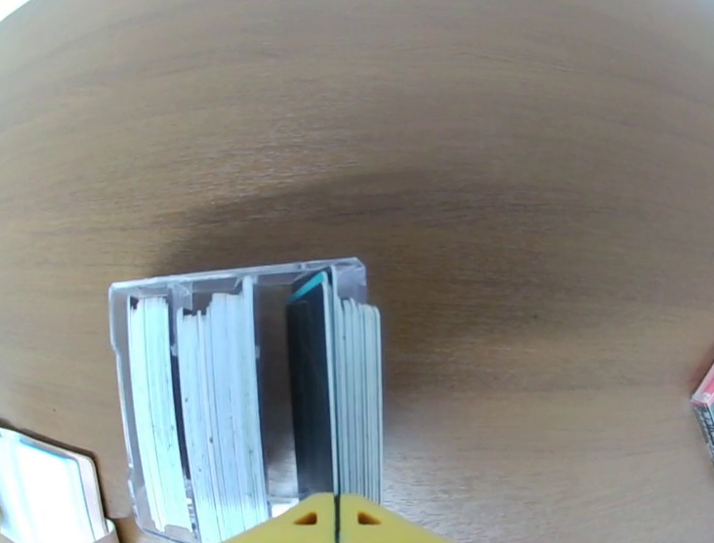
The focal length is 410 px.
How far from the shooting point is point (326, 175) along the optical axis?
7.15 inches

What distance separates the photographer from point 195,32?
0.197 m

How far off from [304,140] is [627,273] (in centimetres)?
16.7

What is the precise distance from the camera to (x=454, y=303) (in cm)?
17.2

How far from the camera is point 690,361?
0.158 metres

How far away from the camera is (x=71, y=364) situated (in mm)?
185

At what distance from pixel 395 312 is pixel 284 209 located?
0.066 meters

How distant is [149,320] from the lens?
127 mm

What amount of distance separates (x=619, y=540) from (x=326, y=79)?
0.966ft

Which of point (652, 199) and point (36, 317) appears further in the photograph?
point (36, 317)

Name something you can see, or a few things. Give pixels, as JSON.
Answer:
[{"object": "clear plastic box", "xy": [133, 399]}]

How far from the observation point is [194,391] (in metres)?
0.117

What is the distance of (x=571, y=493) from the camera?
0.159m

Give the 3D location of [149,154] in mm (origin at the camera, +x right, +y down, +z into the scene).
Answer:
(-109, -63, 191)

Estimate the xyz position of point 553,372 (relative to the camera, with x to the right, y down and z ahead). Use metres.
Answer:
(0.088, 0.044, 0.166)

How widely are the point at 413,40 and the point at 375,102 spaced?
0.044 metres

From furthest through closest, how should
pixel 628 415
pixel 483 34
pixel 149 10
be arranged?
pixel 149 10 → pixel 483 34 → pixel 628 415
